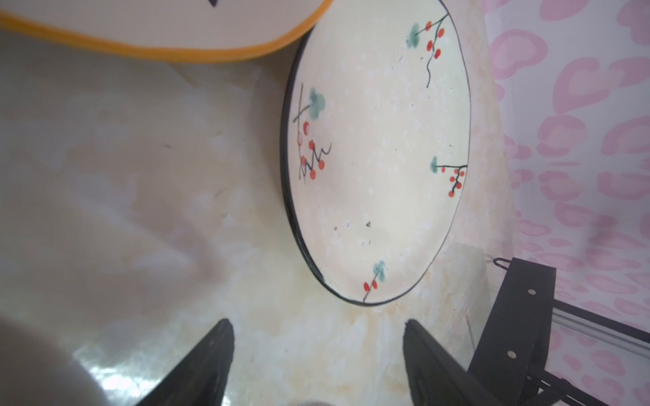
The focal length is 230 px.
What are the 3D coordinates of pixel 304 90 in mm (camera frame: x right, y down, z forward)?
(-5, -50, 109)

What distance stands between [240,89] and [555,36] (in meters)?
0.36

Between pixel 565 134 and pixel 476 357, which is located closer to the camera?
pixel 476 357

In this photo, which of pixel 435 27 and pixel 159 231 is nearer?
pixel 159 231

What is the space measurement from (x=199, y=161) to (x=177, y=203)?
0.02 meters

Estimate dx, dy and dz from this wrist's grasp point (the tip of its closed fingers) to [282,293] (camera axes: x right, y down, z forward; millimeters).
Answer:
(-19, 0, 41)

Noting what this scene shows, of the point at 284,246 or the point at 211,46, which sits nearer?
the point at 211,46

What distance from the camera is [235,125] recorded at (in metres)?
0.11

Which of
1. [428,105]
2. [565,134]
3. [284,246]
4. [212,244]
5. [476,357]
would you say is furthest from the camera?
[565,134]

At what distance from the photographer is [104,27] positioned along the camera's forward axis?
6.3cm

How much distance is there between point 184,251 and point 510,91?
436 mm

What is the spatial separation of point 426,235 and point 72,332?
230 mm

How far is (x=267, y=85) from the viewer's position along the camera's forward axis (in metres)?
0.11

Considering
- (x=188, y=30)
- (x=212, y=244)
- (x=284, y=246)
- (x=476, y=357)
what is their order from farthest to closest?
(x=476, y=357), (x=284, y=246), (x=212, y=244), (x=188, y=30)

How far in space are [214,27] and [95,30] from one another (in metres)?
0.03

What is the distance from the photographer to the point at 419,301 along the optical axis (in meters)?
0.24

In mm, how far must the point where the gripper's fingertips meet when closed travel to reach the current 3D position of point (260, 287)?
44

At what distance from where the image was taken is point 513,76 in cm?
30.8

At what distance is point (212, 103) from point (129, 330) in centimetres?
9.5

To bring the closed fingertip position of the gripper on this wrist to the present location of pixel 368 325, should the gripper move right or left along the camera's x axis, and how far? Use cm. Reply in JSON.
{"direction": "right", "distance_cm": 4.6}

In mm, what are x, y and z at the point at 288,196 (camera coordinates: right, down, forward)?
(-13, -3, 105)

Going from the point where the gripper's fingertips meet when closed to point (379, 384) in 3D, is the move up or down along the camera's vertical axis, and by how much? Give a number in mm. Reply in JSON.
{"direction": "down", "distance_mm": 110}

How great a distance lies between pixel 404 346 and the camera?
0.308ft

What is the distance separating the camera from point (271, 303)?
0.432ft

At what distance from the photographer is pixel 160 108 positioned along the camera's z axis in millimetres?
89

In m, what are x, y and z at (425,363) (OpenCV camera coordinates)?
(0.037, 0.050, 0.076)

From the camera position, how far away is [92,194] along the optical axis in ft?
0.27
